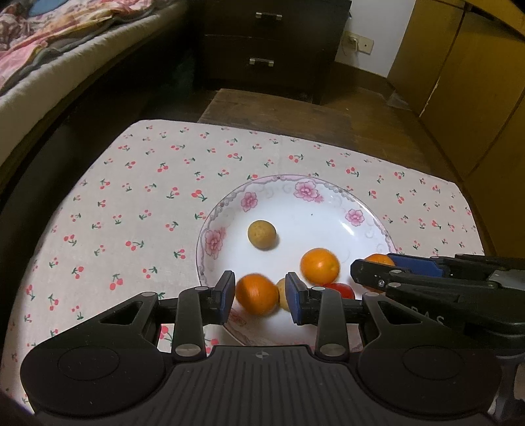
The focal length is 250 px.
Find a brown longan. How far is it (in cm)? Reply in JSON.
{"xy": [262, 235], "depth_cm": 21.7}
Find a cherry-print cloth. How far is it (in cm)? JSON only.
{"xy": [148, 197], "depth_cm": 25.6}
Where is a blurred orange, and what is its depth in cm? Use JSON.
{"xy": [257, 294], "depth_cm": 16.8}
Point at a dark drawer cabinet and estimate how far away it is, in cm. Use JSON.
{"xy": [269, 43], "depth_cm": 73.8}
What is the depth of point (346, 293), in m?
0.187
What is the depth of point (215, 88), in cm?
89.7
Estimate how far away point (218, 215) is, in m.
0.218
